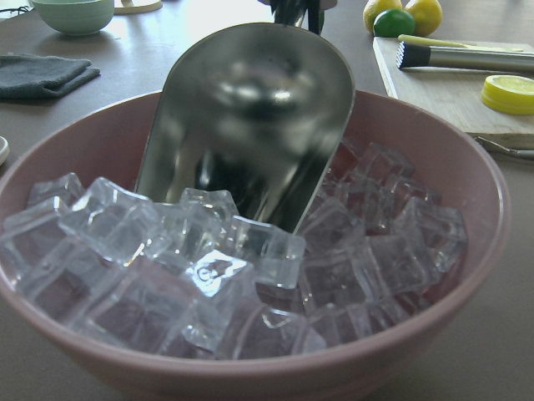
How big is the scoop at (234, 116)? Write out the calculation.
True size ~ 9.8 cm
Endpoints: (161, 96), (337, 145)
Size in pixels = sqrt((337 - 161)**2 + (145 - 96)**2) = 183 px
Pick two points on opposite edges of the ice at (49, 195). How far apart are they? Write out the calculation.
True size ~ 2.5 cm
Endpoints: (27, 202), (81, 185)
Size in pixels = sqrt((81 - 27)**2 + (202 - 185)**2) = 57 px
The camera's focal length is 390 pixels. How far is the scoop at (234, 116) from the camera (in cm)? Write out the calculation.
Distance from the camera = focal length * true size / size in pixels = 390 * 9.8 / 183 = 20.9 cm
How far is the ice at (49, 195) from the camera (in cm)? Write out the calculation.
Distance from the camera = focal length * true size / size in pixels = 390 * 2.5 / 57 = 17.1 cm
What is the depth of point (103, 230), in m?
0.156
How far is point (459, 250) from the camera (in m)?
0.165
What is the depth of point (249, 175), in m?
0.204
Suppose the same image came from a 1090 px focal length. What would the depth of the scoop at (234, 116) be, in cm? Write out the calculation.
Distance from the camera = focal length * true size / size in pixels = 1090 * 9.8 / 183 = 58.4 cm
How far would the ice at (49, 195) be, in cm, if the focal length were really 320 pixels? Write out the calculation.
Distance from the camera = focal length * true size / size in pixels = 320 * 2.5 / 57 = 14.0 cm
